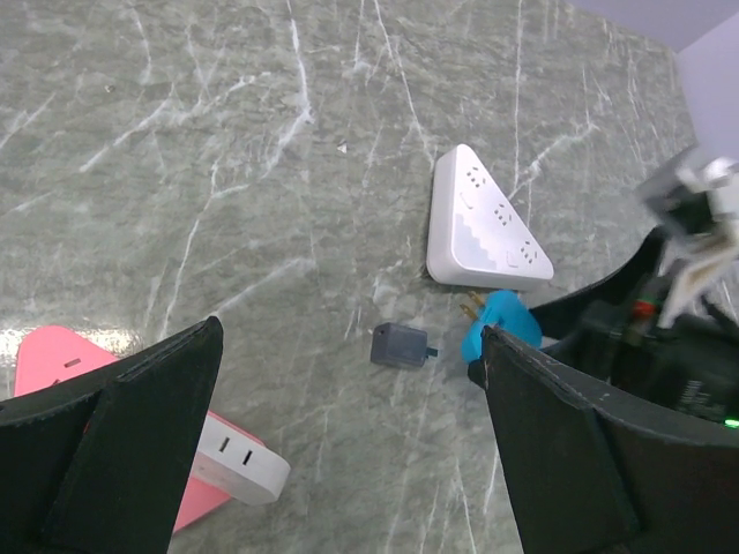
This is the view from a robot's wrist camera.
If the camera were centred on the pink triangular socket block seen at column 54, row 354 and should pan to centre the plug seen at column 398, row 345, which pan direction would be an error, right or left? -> Left
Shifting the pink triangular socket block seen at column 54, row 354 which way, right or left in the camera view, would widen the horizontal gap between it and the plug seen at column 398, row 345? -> Left
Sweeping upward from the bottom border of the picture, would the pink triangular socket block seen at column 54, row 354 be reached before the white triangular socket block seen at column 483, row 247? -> Yes
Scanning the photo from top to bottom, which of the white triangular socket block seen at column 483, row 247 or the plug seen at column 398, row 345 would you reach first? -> The white triangular socket block
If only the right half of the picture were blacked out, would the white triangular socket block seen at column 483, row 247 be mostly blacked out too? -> Yes
